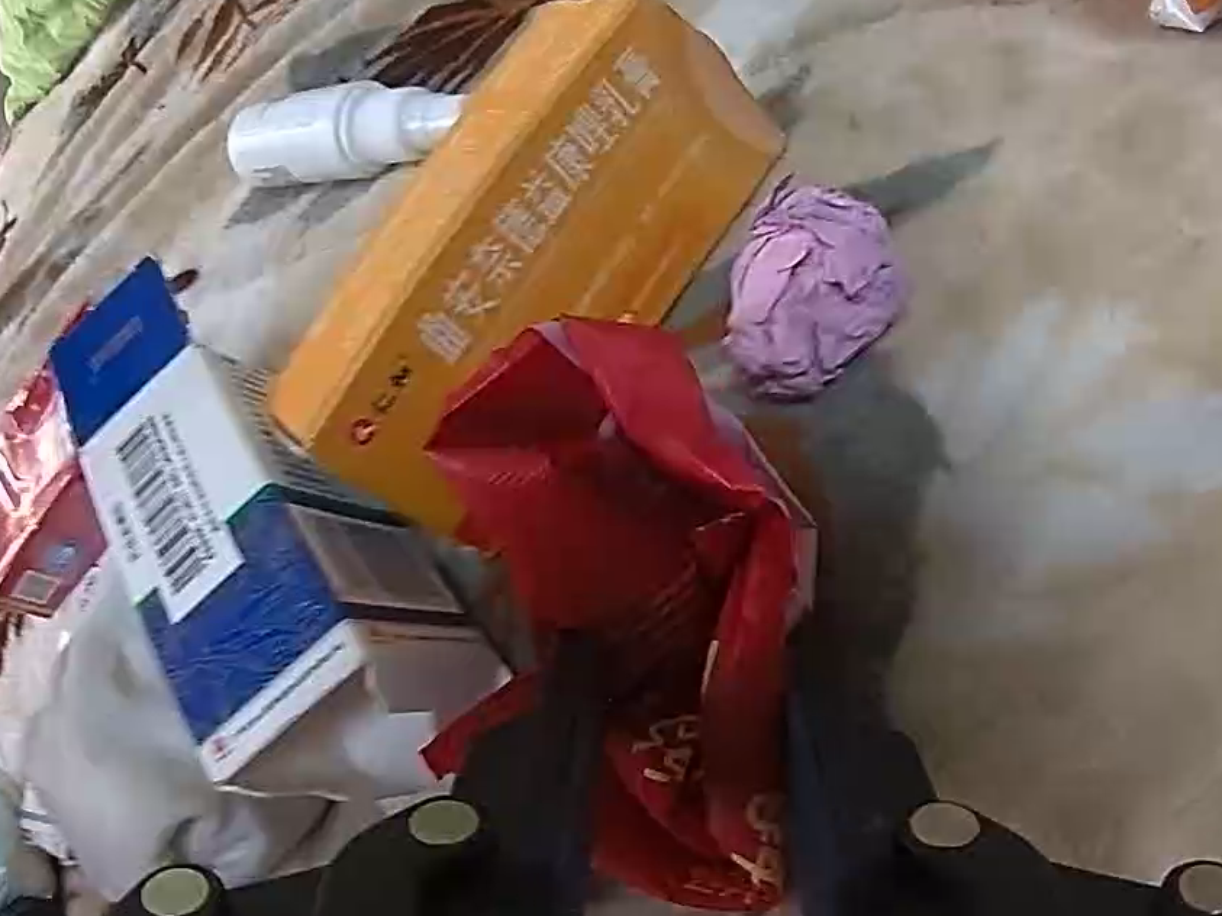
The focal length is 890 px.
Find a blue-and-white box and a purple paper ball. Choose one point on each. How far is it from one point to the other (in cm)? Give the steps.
Blue-and-white box: pixel (190, 521), depth ≈ 13.2 cm
Purple paper ball: pixel (813, 289), depth ≈ 13.8 cm
Offset across the image ≈ 10.9 cm
Depth offset = 13.8 - 13.2 = 0.6 cm
Total distance = √(offset across the image² + depth offset²) = √(10.9² + 0.6²) = 10.9 cm
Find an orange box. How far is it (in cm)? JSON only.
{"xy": [538, 231], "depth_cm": 14.8}
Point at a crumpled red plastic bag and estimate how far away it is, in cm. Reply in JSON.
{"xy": [639, 535], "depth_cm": 11.3}
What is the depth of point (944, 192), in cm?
15.6
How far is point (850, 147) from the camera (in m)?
0.170
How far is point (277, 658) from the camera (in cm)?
11.9
